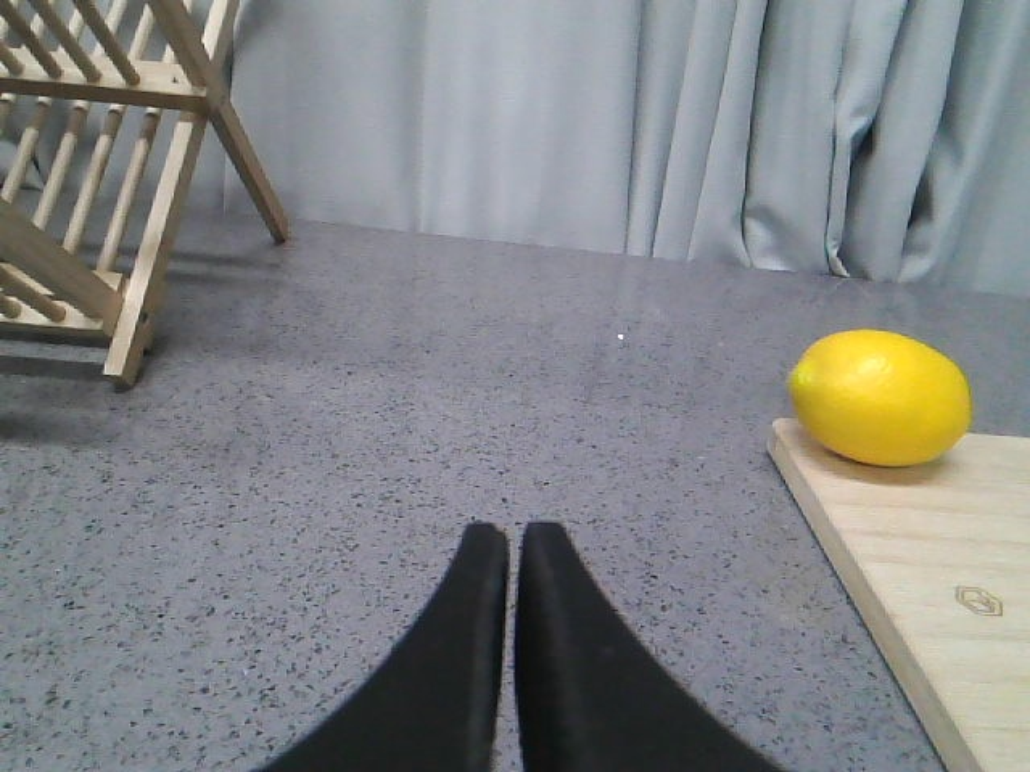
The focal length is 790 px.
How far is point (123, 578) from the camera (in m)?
0.301
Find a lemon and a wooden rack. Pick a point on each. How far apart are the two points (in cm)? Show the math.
Lemon: at (877, 394), depth ≈ 35.8 cm
Wooden rack: at (61, 288), depth ≈ 37.3 cm
Gap in the image plane ≈ 37.7 cm
Depth gap = 37.3 − 35.8 = 1.5 cm
Distance = √(gap in the image plane² + depth gap²) = √(37.7² + 1.5²) = 37.7 cm
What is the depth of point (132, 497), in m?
0.345
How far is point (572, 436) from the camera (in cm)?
42.8
